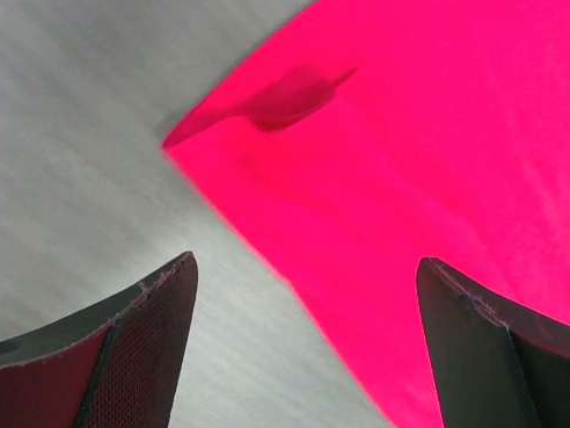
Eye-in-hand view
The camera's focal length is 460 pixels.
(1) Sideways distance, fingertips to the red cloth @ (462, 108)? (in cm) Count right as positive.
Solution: 9.2
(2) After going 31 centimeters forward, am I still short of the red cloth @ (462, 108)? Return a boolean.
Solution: false
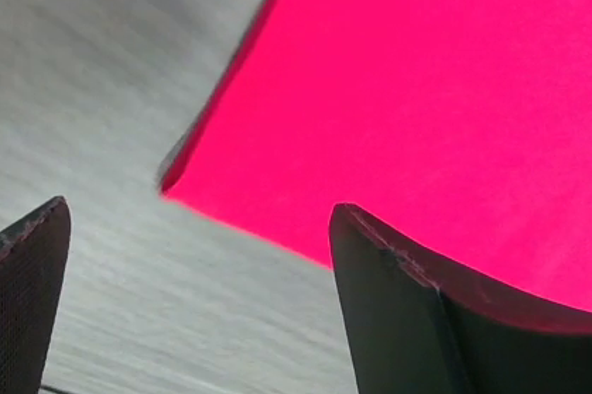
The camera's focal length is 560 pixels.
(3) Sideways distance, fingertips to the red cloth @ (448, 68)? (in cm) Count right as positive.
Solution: 10.1
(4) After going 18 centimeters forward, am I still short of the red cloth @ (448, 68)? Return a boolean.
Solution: false
